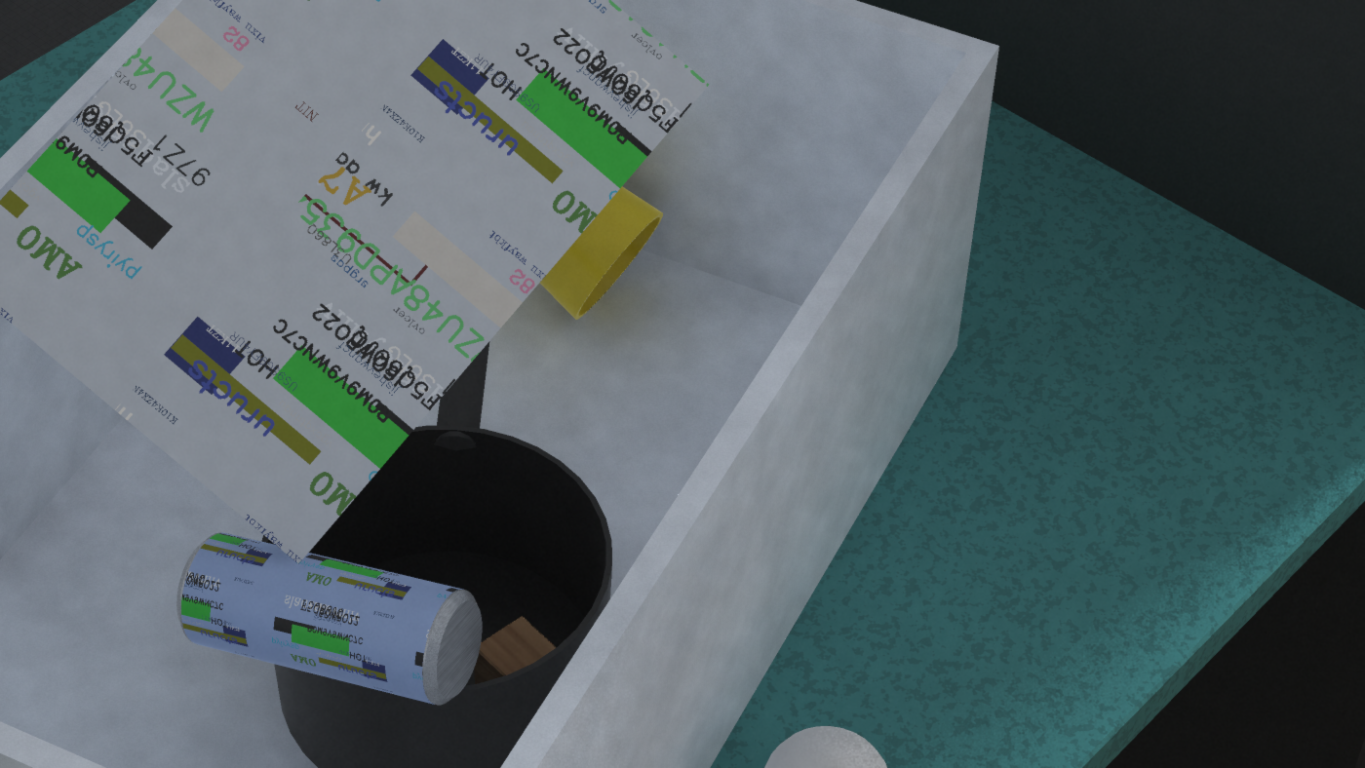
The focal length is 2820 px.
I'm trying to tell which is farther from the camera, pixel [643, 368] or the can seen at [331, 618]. Pixel [643, 368]
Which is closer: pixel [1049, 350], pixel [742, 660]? Pixel [742, 660]
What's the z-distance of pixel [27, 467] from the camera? 1.47 m
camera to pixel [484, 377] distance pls 1.44 m
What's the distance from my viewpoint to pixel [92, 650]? 1.43 m
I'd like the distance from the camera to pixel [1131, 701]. 1.43 m
